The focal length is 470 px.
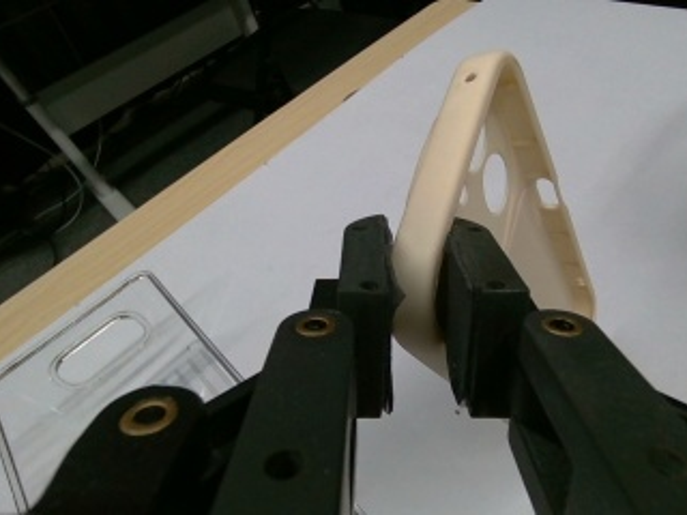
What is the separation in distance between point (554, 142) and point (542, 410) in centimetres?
35.0

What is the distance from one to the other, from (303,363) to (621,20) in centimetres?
55.9

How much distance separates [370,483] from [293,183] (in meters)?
0.263

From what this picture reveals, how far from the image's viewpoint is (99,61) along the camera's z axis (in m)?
1.487

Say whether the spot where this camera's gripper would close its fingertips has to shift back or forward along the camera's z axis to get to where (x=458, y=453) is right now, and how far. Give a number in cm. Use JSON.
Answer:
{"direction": "forward", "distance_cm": 12.5}

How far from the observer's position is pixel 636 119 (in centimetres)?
36.1

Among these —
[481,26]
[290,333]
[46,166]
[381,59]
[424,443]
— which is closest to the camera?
[290,333]

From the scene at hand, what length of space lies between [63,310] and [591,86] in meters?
0.505

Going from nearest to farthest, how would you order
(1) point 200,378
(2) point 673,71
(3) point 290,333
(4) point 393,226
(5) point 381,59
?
1. (3) point 290,333
2. (1) point 200,378
3. (4) point 393,226
4. (2) point 673,71
5. (5) point 381,59

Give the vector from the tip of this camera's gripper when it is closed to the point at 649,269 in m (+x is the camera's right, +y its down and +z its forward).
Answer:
(0.171, 0.000, 0.161)

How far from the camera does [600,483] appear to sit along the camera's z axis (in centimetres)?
4.9

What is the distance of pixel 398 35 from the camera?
59.9cm

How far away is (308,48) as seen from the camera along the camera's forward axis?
1086 millimetres

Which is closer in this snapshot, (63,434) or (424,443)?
(424,443)

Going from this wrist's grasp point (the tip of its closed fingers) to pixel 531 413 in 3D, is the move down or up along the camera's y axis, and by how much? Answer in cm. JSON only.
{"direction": "down", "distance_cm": 1.8}

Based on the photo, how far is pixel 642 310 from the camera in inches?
10.16

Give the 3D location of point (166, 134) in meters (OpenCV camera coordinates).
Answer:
(-0.676, -0.475, 1.852)

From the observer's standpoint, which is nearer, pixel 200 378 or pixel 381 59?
pixel 200 378

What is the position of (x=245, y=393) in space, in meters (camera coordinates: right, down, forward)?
(-0.015, 0.021, 0.073)

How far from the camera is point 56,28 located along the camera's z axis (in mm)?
1441

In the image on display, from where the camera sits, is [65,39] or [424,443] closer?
[424,443]

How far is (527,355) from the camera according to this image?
0.240 ft

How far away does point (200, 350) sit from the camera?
324 millimetres

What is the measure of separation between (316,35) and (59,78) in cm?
86.5

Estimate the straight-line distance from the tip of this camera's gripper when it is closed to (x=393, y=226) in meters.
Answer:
0.244

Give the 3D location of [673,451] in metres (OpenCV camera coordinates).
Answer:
(0.037, 0.022, 0.049)

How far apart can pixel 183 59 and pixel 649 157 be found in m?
1.596
